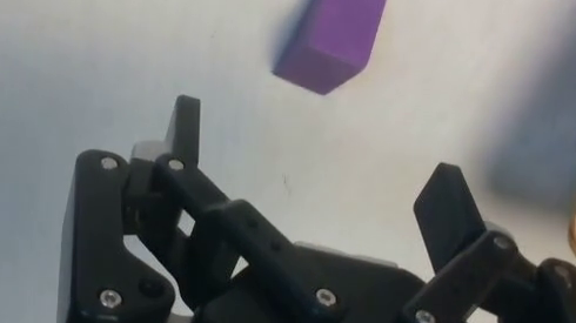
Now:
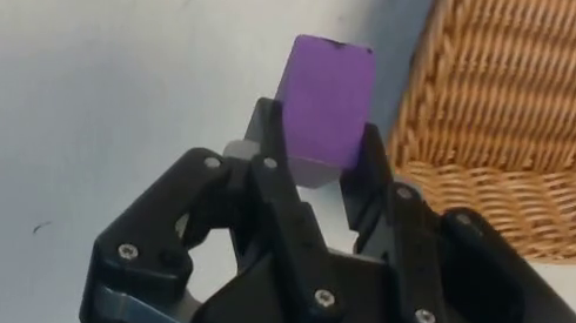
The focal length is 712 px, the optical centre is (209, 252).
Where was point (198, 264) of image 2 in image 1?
hidden
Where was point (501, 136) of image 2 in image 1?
out of view
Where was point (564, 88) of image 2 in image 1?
out of view
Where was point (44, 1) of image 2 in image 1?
out of view
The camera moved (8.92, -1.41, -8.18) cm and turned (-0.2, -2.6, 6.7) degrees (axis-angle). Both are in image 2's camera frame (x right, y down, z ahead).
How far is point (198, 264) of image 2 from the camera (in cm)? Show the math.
Match in image 1: hidden, so can't triangulate
Estimated depth ≈ 48.4 cm
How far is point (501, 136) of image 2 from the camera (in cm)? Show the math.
Match in image 1: out of view, so can't triangulate
Estimated depth ≈ 41.6 cm
